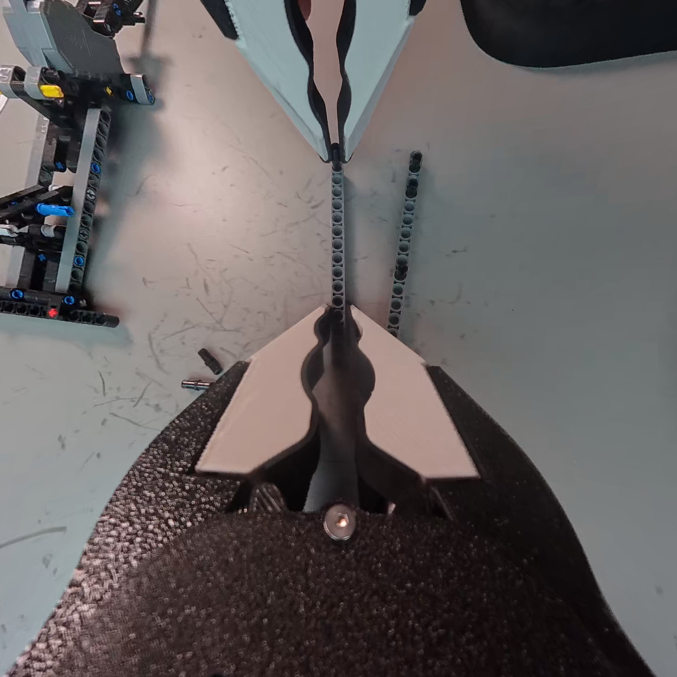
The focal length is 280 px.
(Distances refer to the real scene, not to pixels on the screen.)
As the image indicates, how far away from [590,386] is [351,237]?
14.3 centimetres

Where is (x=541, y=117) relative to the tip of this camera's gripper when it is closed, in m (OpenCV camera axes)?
(0.119, -0.115, 0.014)

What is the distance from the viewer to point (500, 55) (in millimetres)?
175

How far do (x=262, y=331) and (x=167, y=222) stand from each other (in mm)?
94

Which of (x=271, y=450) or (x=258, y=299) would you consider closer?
(x=271, y=450)

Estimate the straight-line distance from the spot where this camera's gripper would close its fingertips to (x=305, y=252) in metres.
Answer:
0.041

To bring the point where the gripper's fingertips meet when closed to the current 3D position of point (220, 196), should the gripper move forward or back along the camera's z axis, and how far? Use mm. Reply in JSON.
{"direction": "forward", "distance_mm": 23}

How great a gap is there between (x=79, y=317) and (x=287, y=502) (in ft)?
0.484

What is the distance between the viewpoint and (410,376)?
3.59 inches

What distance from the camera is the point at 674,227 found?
148 mm

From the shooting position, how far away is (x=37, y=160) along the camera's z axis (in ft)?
0.551

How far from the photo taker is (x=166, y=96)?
193 mm

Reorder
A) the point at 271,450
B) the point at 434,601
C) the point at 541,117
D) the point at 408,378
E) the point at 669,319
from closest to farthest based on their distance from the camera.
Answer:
the point at 434,601
the point at 271,450
the point at 408,378
the point at 669,319
the point at 541,117

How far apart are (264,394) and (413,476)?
4.6 cm

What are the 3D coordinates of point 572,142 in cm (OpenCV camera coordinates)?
(13.4, -11.2, 16.2)

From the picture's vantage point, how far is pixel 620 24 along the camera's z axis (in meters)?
0.158

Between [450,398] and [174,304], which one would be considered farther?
[174,304]

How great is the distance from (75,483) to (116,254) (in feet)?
0.423

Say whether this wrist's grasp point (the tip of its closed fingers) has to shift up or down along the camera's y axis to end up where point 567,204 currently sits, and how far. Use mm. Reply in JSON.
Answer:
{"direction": "up", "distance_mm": 59}

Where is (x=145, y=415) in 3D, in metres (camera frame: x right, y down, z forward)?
(-0.104, 0.042, 0.153)

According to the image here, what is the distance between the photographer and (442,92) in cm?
17.6

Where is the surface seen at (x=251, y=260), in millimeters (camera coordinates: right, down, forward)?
(-51, -45, 166)

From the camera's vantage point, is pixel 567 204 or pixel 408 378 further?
pixel 567 204

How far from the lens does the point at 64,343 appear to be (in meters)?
0.164

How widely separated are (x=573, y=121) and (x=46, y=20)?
0.936 ft

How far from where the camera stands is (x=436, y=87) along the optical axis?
0.581 ft

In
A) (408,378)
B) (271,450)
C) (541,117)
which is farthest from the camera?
(541,117)
